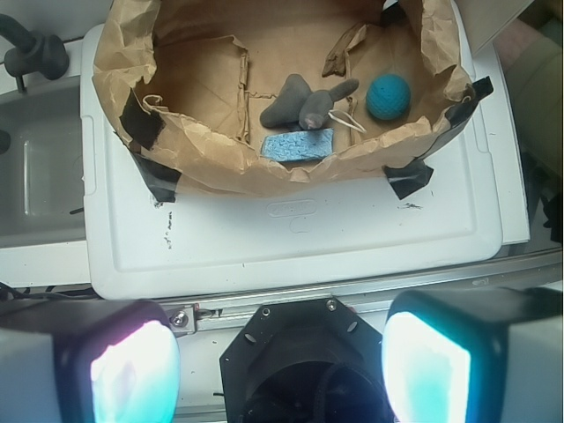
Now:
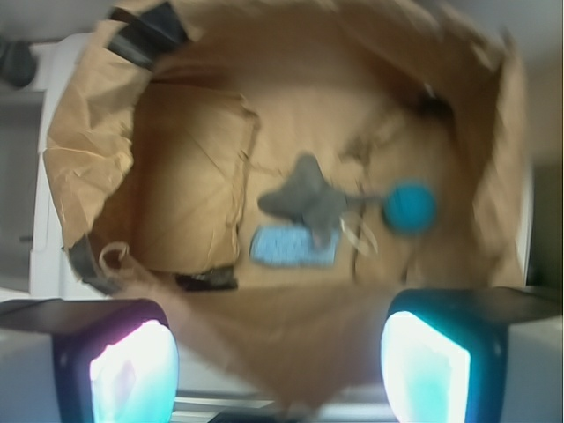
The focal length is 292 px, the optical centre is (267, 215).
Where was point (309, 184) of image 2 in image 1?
[298, 91]
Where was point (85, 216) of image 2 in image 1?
[129, 85]
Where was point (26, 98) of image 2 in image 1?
[65, 83]
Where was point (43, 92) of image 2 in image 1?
[78, 76]
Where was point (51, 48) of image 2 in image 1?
[79, 42]
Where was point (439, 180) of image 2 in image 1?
[408, 70]
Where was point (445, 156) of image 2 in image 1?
[409, 50]
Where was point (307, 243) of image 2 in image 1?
[307, 140]
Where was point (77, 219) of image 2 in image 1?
[124, 92]
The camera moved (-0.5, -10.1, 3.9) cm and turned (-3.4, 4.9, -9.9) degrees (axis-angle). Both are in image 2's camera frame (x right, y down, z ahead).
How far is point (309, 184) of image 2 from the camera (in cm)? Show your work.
Same point in image 1: (298, 91)
Lens distortion: small
Corrected for the turn = (298, 91) rotated by (3.4, -4.9, 9.9) degrees = (296, 76)
Disparity in y = 76 − 184 = -108 px
Pixels from centre = 76 − 215 = -139 px
Depth = (focal length × move down − pixels from centre × move ahead) / disparity = (292 × (-10.1) − (-139) × 3.9) / (-108) = (-2949.2 − (-542.1)) / (-108) = -2407.1 / (-108) = 22.3 cm
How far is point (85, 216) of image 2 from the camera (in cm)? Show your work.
Same point in image 1: (129, 85)
Lens distortion: too large to triangulate
Depth ≈ 11.8 cm
